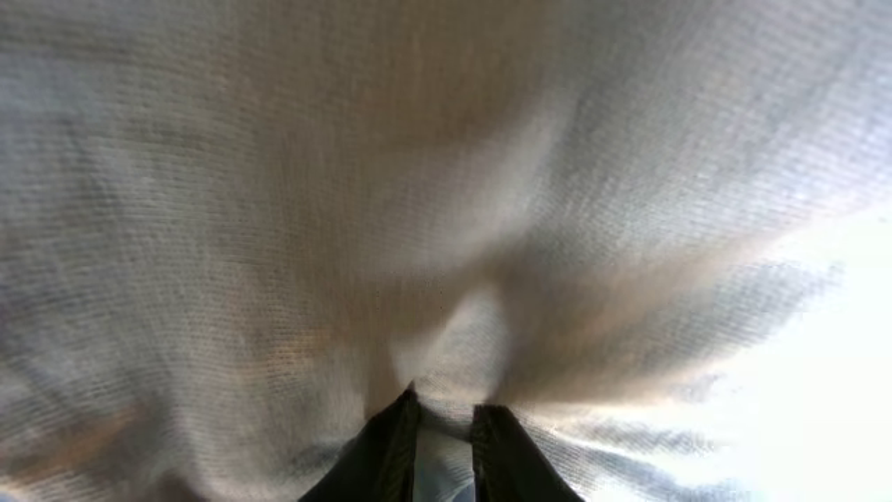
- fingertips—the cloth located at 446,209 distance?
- 4.9 cm from the fingertips.
